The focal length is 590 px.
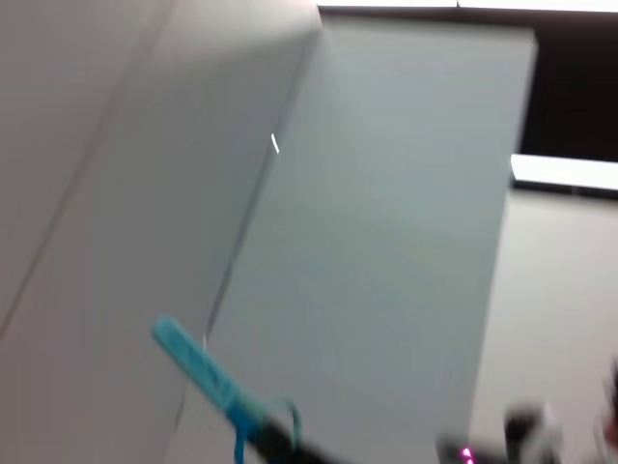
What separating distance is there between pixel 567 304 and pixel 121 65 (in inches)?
112.17

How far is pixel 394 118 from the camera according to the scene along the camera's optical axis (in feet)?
3.252

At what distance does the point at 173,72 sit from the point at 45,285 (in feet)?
0.902

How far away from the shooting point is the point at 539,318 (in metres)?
2.948

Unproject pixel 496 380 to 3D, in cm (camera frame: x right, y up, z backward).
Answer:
(94.0, -70.5, -286.5)

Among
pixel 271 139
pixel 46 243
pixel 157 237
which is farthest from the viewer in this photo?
pixel 271 139

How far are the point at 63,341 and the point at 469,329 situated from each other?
53.4cm

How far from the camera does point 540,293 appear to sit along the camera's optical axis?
299.7 centimetres

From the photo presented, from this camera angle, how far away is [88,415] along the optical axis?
64.3cm

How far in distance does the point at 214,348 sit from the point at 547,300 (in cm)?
250.8

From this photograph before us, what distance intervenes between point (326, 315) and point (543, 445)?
4.527ft

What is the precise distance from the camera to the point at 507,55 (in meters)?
1.006

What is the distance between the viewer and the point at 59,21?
0.494 m

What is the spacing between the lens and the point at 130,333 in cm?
68.8

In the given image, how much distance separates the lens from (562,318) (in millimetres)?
2927

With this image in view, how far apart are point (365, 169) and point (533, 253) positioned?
2406mm

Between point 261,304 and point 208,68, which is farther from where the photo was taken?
point 261,304

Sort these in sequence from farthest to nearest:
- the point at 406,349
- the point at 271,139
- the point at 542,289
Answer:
the point at 542,289
the point at 271,139
the point at 406,349

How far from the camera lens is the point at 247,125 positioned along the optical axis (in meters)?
0.874

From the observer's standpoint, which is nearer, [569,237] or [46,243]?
[46,243]

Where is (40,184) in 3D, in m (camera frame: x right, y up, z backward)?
(-0.225, 0.043, -0.510)

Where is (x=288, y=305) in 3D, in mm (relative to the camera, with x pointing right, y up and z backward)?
(-21, -108, -886)
